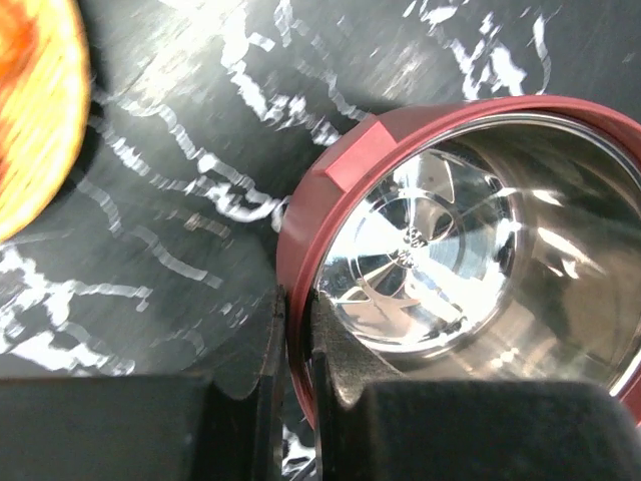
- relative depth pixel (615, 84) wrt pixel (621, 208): 8.1 centimeters
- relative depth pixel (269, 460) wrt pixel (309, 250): -6.5 centimeters
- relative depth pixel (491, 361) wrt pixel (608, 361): 3.7 centimeters
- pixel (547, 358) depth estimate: 19.4 centimeters
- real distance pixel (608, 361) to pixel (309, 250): 13.4 centimeters
